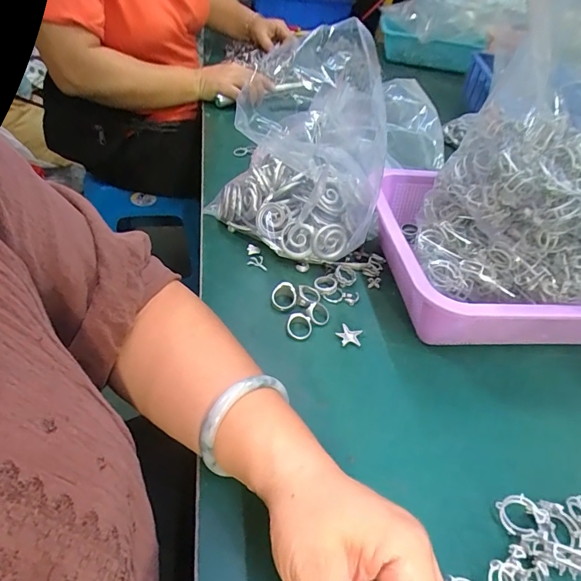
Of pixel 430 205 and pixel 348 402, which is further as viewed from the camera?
pixel 430 205

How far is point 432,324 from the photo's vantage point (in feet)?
1.15

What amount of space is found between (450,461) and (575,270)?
0.573 feet

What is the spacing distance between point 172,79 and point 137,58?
0.198ft

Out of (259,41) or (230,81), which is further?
(259,41)

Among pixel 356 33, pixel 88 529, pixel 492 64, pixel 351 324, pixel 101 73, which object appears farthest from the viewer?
pixel 492 64

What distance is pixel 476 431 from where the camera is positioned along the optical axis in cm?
33.4

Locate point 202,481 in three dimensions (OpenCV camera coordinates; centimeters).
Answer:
(-5.9, 12.8, 27.8)

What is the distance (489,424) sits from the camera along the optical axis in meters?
0.34

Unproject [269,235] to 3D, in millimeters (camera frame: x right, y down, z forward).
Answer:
(-22, -58, 433)

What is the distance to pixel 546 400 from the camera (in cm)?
36.3

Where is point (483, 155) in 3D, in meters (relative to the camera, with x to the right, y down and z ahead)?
(0.166, -0.116, 0.355)

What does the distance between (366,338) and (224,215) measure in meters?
0.21

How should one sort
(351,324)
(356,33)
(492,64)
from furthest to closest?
(492,64)
(351,324)
(356,33)

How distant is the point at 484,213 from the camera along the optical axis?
342 millimetres

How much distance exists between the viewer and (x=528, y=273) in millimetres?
335

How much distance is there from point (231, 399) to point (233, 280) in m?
0.19

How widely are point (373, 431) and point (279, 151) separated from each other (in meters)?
0.28

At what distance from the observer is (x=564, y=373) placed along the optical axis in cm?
38.5

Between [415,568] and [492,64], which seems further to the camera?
[492,64]

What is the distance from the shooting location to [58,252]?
232 millimetres

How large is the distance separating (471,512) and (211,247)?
337 millimetres

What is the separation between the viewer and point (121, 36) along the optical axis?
65.6cm
